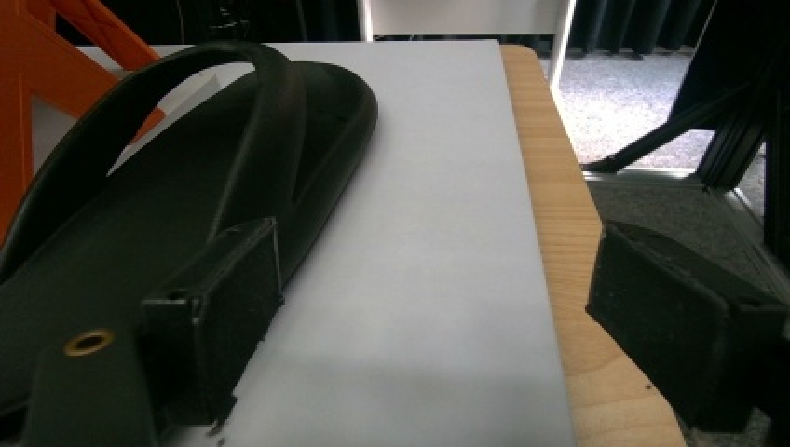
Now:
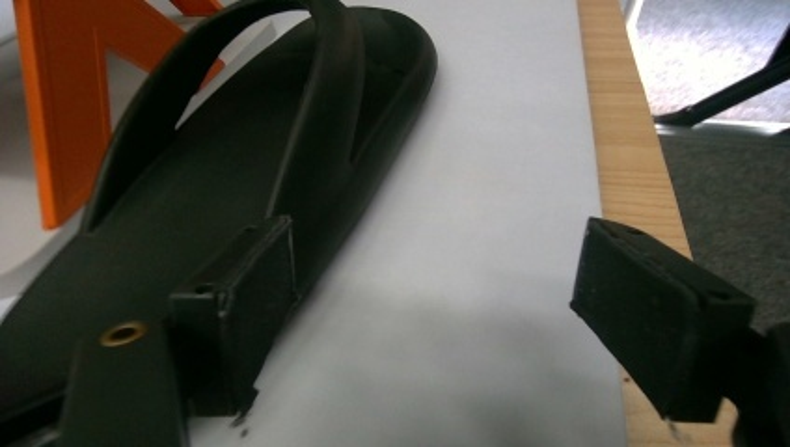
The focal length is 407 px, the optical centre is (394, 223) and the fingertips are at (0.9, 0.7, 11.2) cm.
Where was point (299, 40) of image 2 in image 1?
[241, 90]
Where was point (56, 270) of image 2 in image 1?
out of view
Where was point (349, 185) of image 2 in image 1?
[292, 224]
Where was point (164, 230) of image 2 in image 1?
[89, 278]
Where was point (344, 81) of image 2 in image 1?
[286, 124]
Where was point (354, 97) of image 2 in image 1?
[296, 140]
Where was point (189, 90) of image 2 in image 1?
[123, 137]
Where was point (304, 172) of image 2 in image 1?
[245, 211]
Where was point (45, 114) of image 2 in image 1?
out of view
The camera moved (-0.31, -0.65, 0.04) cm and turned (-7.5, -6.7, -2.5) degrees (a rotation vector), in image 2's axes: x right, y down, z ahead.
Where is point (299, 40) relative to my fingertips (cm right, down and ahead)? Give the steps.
Same point in image 1: (241, 90)
Lens distortion: small, but there's too little parallax to triangulate reliably
Estimated depth ≈ 26.2 cm
Right of the camera = (x - centre x) × depth / focal length = (299 - 394) × 26.2 / 407 = -6.1 cm
Down from the camera = (y - centre y) × depth / focal length = (40 - 223) × 26.2 / 407 = -11.8 cm
Offset = (right, down, depth) - fingertips = (-6.1, -11.8, 26.2) - (0.9, 0.7, 11.2) = (-7.0, -12.5, 15.0) cm
Would closing now pinch that exact spot? no
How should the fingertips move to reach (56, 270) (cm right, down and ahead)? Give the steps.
Same point in image 1: out of view, so can't triangulate
Estimated depth ≈ 14.3 cm
Right of the camera = (x - centre x) × depth / focal length = (56 - 394) × 14.3 / 407 = -11.9 cm
Down from the camera = (y - centre y) × depth / focal length = (270 - 223) × 14.3 / 407 = 1.7 cm
Offset = (right, down, depth) - fingertips = (-11.9, 1.7, 14.3) - (0.9, 0.7, 11.2) = (-12.8, 1.0, 3.1) cm
Would closing now pinch that exact spot? no
